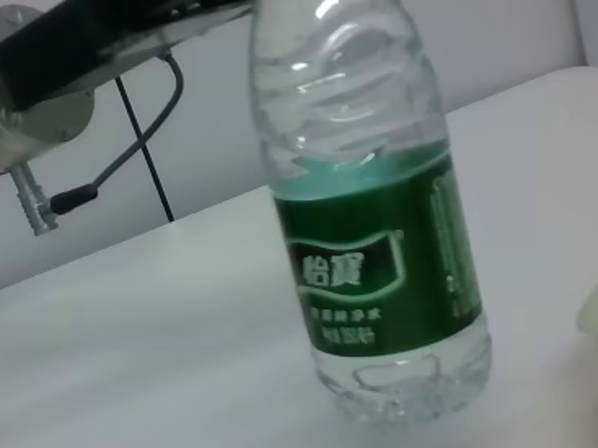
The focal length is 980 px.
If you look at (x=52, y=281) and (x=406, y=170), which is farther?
(x=52, y=281)

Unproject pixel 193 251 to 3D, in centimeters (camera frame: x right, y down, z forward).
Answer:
(-7.6, 2.0, 70.2)

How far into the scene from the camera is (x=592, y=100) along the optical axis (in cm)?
74.4

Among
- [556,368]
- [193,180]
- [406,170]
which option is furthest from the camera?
[193,180]

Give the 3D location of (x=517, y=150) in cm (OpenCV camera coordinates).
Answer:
(15.1, -5.1, 70.1)

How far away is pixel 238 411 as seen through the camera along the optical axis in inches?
19.49

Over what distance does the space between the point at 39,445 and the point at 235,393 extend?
110 millimetres

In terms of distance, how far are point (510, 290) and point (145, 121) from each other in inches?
13.86

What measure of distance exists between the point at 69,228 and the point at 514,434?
0.447 metres

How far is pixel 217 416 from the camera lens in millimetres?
498

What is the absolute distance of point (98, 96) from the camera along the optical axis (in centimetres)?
75.2

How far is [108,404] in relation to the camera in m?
0.539

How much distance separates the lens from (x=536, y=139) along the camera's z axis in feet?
2.323

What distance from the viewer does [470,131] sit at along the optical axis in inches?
29.93

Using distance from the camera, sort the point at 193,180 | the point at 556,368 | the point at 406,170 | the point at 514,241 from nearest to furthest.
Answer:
the point at 406,170
the point at 556,368
the point at 514,241
the point at 193,180

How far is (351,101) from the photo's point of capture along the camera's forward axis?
0.295 m

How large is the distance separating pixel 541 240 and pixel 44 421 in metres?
0.298

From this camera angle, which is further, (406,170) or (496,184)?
(496,184)

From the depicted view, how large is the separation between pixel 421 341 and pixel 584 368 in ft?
0.527

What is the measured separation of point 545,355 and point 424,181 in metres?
0.196

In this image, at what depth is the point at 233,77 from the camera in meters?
0.773

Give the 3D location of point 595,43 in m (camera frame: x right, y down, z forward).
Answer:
(0.229, -0.140, 0.795)

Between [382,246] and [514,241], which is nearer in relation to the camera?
[382,246]
